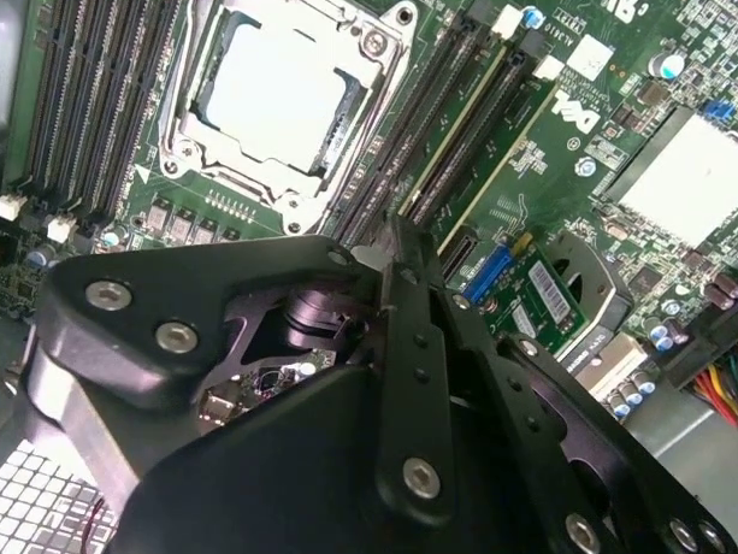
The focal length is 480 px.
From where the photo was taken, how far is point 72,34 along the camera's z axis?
0.170m

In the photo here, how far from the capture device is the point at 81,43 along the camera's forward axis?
171 millimetres

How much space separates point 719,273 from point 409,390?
206mm

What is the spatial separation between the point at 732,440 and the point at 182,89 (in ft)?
0.903

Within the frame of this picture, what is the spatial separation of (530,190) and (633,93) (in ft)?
0.170

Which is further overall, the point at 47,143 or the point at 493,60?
the point at 47,143

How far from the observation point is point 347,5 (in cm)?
16.1

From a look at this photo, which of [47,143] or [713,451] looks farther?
[713,451]

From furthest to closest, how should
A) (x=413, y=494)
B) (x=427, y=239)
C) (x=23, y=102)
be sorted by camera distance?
(x=23, y=102) > (x=427, y=239) > (x=413, y=494)

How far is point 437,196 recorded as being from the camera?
0.198 metres

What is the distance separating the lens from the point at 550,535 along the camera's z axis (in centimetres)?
6.4

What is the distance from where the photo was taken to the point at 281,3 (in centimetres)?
16.0

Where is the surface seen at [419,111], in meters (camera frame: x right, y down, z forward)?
(0.019, -0.063, 0.181)

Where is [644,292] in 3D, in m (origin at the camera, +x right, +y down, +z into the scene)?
(0.130, 0.007, 0.222)

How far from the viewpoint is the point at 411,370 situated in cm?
8.7

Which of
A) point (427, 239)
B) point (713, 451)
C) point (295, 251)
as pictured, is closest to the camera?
point (295, 251)

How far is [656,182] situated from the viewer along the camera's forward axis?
0.186 m

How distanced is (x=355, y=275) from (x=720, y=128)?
161 millimetres

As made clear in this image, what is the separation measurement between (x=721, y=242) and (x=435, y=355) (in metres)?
0.187

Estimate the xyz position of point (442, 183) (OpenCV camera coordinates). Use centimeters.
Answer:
(3.0, -3.8, 19.5)

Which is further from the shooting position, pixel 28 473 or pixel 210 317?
pixel 28 473

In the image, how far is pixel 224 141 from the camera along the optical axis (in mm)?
184

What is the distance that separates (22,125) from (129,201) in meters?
0.048
